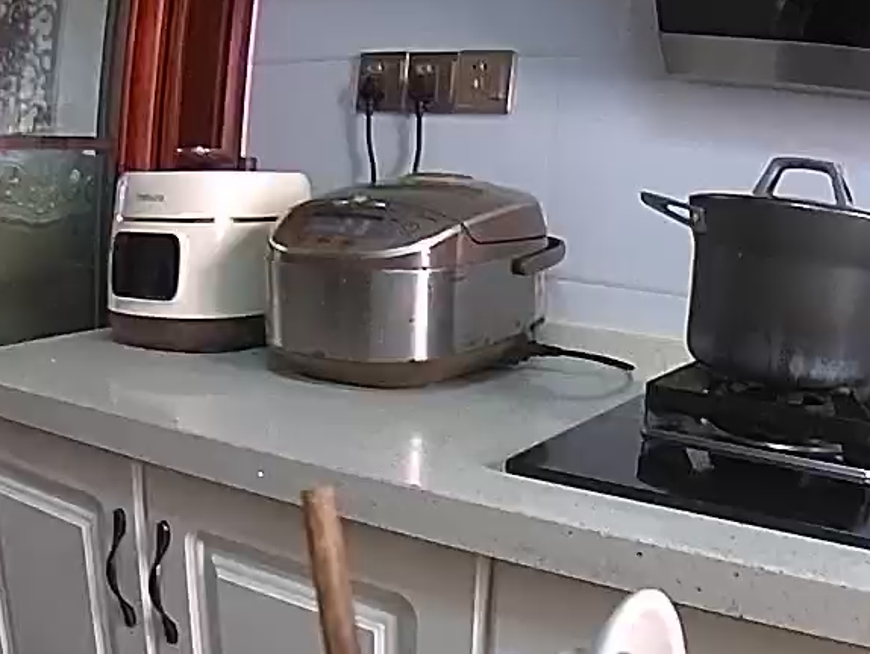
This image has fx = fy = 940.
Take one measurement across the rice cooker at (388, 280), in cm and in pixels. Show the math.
True size ≈ 31.7 cm
Edge pixels: (269, 280), (546, 280)
Size in the image = 546 - 269 = 277 px
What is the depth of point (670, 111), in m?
1.13
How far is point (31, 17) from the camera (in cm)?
111.2
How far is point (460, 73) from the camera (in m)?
1.23
